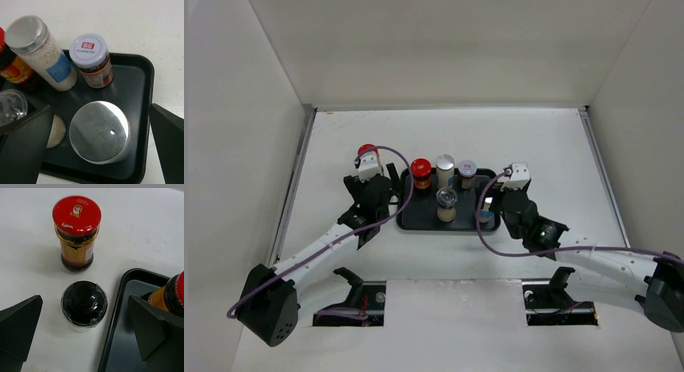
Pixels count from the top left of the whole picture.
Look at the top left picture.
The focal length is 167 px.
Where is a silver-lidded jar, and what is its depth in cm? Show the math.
Location: (99, 132)
Edges: (99, 100), (99, 164)
Size in pixels = 164 - 100 = 64 px
Real size ~ 5.8 cm
Depth = focal length * real size / size in pixels = 167 * 5.8 / 64 = 15.1 cm
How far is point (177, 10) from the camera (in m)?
0.393
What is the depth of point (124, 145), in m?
0.149
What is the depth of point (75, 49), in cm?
26.8
